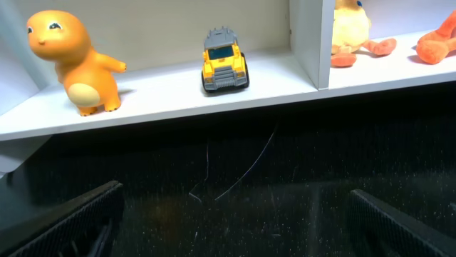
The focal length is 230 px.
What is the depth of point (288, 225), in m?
0.242
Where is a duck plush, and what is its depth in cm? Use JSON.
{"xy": [352, 25], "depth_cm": 32.2}
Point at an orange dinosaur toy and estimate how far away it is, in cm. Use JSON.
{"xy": [59, 38], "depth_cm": 27.0}
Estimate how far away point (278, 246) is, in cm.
22.6
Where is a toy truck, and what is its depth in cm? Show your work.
Location: (225, 71)
Edge pixels: (203, 61), (244, 56)
Size in pixels = sqrt((244 - 203)^2 + (61 - 56)^2) = 41 px
Actual size ≈ 5.5 cm
Distance from the camera = focal length * actual size / size in pixels = 230 * 5.5 / 41 = 30.9 cm
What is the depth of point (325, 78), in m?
0.276
